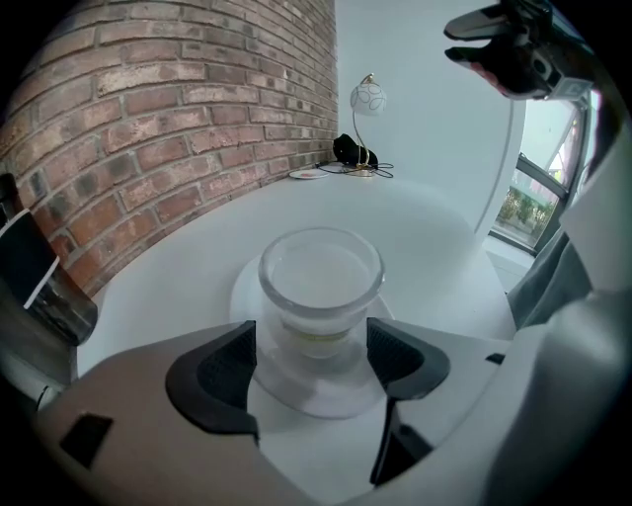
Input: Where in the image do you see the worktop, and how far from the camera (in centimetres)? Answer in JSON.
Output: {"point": [434, 237], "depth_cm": 23.0}
